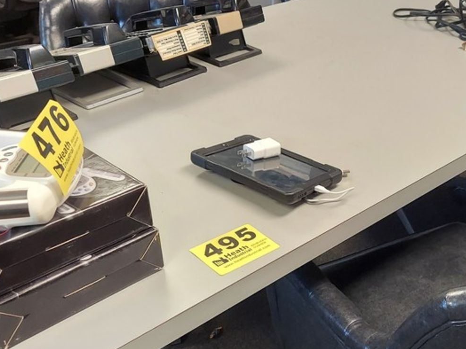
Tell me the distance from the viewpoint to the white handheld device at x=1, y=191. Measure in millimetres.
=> 941 mm.
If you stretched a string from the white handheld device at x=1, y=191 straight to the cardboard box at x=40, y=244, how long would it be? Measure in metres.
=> 0.071 m.
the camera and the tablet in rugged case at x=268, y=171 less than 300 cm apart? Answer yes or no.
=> Yes.
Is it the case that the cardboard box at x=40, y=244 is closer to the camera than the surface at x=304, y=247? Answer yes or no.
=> Yes.
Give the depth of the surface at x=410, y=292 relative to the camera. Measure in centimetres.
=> 141.0 cm.
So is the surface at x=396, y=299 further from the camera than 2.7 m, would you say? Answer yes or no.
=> No.
